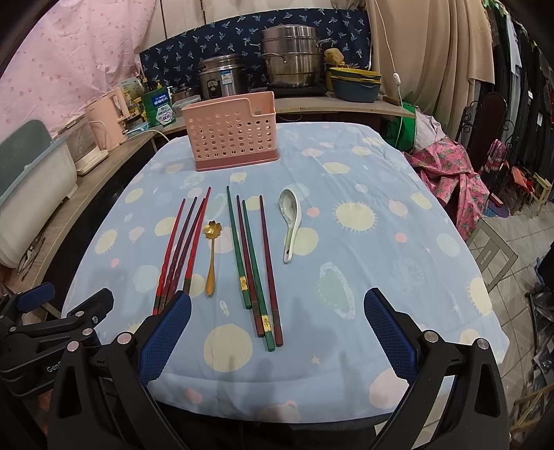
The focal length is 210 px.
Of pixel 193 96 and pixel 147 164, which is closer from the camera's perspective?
pixel 147 164

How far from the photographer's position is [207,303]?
229 millimetres

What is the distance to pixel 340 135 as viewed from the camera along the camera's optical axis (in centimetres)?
53.0

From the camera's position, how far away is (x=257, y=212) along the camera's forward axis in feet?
1.077

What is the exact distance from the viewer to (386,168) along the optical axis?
0.397 meters

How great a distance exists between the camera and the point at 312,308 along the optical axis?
0.714 ft

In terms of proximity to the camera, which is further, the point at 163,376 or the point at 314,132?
the point at 314,132

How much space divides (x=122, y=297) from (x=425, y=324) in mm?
387

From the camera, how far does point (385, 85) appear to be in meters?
0.920

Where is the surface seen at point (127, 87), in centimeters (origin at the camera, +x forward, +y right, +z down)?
(82.5, -90.8, -87.5)

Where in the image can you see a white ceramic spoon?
(289, 221)

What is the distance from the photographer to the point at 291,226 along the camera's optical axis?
11.84 inches

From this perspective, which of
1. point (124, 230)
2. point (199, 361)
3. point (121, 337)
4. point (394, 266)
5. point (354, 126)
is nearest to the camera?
point (121, 337)

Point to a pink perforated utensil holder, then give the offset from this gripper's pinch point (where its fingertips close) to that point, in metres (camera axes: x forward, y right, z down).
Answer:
(230, 135), offset (0.258, -0.097, -0.229)

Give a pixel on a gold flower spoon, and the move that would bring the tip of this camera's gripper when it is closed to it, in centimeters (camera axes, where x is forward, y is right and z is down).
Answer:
(211, 279), offset (12.0, -8.3, 2.1)

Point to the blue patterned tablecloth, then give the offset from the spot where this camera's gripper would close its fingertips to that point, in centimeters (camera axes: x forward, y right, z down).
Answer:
[381, 242], offset (14.0, 13.8, -2.3)

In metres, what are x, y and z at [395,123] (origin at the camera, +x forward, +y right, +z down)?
(0.805, 0.551, -0.516)

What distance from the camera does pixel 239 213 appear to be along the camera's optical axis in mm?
326

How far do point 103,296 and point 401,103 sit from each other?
44.96 inches

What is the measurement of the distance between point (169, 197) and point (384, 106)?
0.879 meters

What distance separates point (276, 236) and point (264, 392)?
0.196 m
